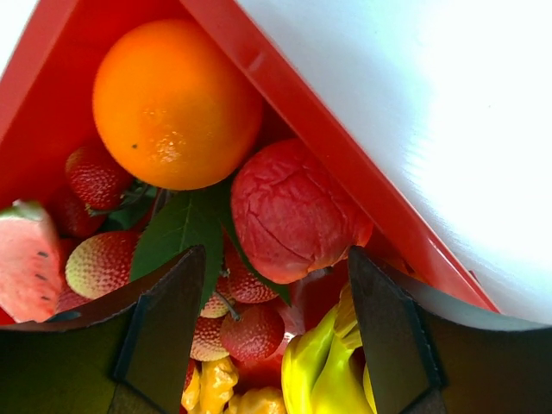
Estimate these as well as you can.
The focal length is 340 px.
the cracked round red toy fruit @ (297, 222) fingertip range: 0.021 m
